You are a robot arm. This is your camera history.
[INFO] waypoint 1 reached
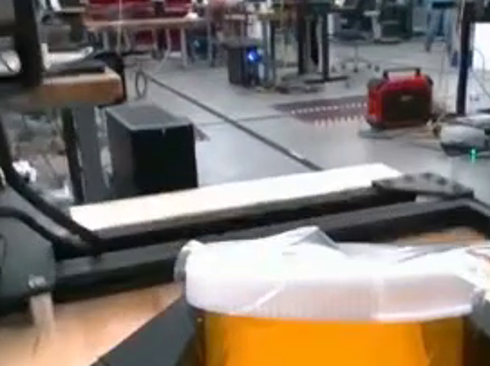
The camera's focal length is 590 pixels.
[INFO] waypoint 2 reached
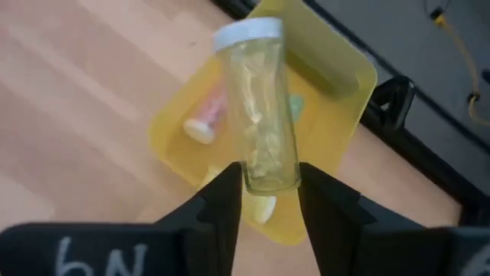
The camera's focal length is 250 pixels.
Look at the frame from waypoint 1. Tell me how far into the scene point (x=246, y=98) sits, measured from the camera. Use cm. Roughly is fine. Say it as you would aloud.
Four hundred ninety centimetres
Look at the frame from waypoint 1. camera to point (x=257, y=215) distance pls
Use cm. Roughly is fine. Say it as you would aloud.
Forty-six centimetres
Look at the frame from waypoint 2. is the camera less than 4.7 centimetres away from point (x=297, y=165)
No
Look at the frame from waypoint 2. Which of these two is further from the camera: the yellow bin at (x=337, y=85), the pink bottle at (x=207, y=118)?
The yellow bin
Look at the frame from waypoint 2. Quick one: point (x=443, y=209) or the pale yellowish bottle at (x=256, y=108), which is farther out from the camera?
Point (x=443, y=209)
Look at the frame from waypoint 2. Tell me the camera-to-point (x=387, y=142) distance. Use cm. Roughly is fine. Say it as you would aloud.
Thirty centimetres
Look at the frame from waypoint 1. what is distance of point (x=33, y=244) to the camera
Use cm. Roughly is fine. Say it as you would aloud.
Thirty-nine centimetres
